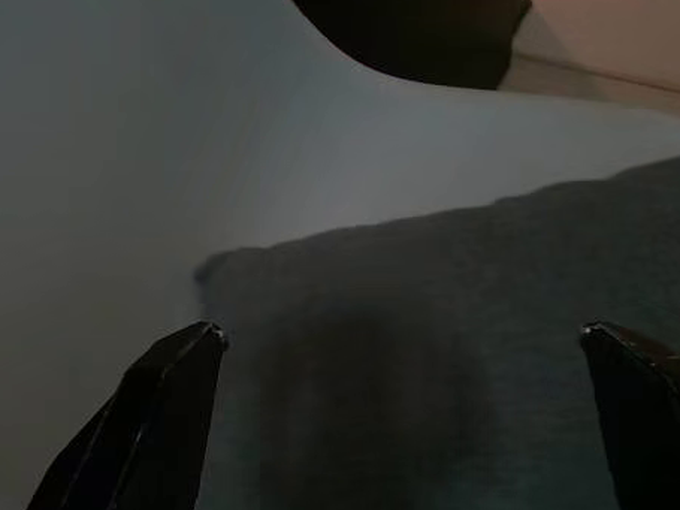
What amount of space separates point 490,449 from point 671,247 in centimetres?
14.4

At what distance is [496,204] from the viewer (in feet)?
1.152

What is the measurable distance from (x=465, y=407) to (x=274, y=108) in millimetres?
256

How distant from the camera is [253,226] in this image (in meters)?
0.427

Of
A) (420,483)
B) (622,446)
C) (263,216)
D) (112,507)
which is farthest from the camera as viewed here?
(263,216)

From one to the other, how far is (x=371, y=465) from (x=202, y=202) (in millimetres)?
201

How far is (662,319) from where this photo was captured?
283mm

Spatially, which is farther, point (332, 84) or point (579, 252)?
point (332, 84)

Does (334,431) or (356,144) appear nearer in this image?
(334,431)

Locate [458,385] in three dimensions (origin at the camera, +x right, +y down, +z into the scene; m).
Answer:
(0.055, 0.060, 0.280)

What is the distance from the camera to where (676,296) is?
0.289m

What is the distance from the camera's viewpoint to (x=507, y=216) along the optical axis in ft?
1.116

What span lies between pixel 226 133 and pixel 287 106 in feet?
0.211

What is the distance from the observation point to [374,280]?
329 mm

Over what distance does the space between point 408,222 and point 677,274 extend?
0.144 m

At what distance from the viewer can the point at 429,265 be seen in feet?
1.071

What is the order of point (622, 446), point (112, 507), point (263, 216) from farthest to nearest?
point (263, 216)
point (622, 446)
point (112, 507)

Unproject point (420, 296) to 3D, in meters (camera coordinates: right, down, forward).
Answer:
(0.042, 0.022, 0.314)

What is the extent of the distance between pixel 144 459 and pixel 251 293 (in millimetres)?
279

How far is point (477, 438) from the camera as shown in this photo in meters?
0.265

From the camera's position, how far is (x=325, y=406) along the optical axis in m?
0.288

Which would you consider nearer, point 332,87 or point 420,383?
point 420,383

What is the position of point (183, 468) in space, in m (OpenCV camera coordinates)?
(-0.023, 0.031, 0.089)
